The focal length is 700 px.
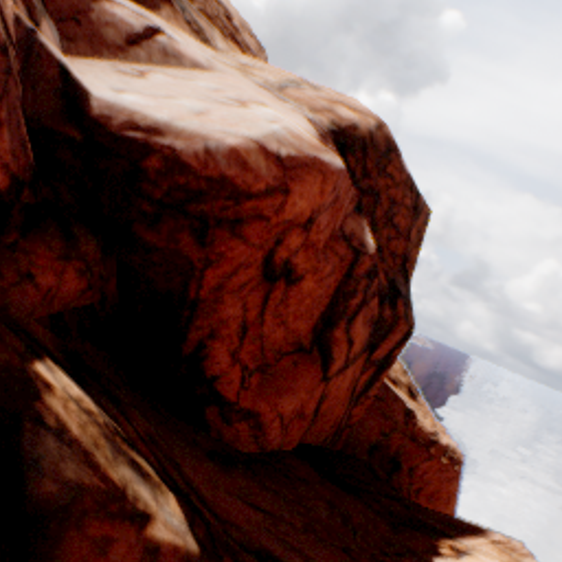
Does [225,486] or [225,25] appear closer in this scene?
[225,486]

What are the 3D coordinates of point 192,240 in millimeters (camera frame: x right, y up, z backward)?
(-1454, 588, -11518)

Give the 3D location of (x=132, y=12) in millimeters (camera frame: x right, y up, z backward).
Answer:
(-3142, 5297, -15606)

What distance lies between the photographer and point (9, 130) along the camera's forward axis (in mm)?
9657

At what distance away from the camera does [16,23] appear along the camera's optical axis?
1157 cm

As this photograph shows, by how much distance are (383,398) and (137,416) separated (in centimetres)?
1466

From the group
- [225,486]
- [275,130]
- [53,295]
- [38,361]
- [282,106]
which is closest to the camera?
[38,361]

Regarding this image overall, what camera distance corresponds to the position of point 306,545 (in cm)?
1126

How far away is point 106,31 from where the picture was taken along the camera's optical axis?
1461cm

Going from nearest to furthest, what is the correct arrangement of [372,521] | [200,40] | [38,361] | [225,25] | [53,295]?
[38,361], [53,295], [372,521], [200,40], [225,25]

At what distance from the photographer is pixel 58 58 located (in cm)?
1185

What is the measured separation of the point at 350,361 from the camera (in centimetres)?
1669

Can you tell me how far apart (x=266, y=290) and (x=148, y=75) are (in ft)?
15.2

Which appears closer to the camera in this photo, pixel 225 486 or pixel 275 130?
pixel 225 486

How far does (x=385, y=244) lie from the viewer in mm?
18571

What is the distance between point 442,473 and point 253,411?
13.0 meters

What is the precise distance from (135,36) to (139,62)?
0.63 m

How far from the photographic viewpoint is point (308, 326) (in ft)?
50.1

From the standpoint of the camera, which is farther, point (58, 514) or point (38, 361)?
point (38, 361)

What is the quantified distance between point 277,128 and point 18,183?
4.64m

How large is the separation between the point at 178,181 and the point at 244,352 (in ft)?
12.0

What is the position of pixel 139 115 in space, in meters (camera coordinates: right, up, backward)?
(-2.31, 2.53, -11.80)

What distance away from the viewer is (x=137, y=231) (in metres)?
11.7
